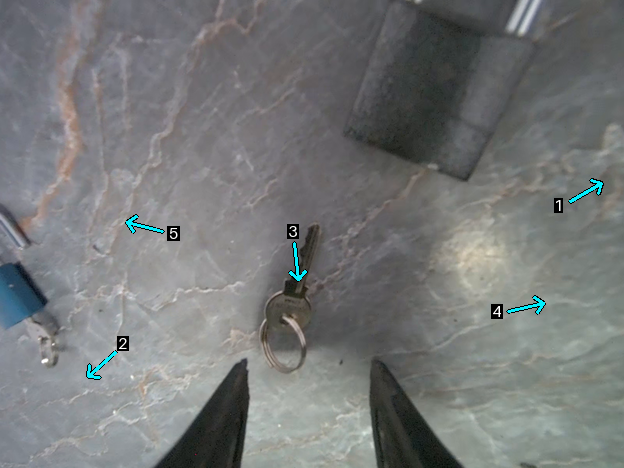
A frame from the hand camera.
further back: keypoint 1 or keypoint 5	keypoint 5
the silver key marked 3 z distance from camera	92 millimeters
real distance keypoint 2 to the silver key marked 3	137 millimeters
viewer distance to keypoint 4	77 millimeters
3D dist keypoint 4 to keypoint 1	33 millimeters
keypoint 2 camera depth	141 millimeters
